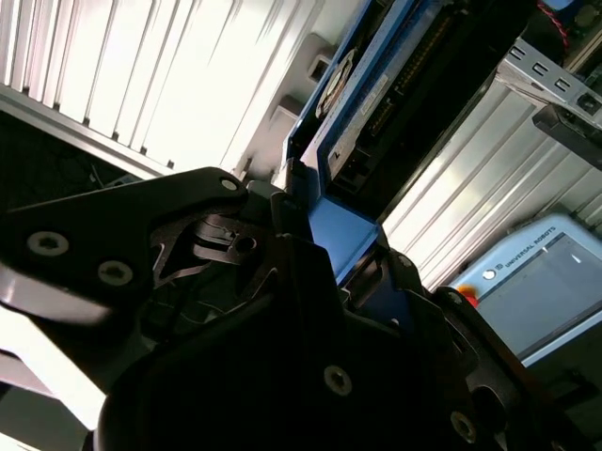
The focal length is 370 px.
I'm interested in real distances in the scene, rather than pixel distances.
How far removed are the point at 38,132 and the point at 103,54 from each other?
119.2cm

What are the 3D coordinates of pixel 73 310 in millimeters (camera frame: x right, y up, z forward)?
(-39, -15, 63)

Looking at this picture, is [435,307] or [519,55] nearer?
[435,307]

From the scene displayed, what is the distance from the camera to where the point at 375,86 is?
0.432 feet

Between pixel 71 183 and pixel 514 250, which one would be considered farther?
pixel 71 183

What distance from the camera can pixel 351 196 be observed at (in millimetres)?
131

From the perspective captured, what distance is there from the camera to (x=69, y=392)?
6.6 centimetres

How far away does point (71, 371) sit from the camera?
0.206ft

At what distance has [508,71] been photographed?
0.31 meters

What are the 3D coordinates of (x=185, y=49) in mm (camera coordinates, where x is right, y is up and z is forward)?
(-134, 206, 434)

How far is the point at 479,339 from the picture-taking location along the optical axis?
110 millimetres

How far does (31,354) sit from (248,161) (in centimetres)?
43.8

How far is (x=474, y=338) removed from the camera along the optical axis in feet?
0.36

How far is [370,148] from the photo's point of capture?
0.13 m

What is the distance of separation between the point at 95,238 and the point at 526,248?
55.7cm

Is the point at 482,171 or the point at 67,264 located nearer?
the point at 67,264

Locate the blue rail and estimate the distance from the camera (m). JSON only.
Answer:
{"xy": [343, 231], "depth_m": 0.129}

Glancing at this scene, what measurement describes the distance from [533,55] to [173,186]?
281 millimetres

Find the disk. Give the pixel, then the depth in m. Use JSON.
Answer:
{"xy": [424, 84], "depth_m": 0.117}
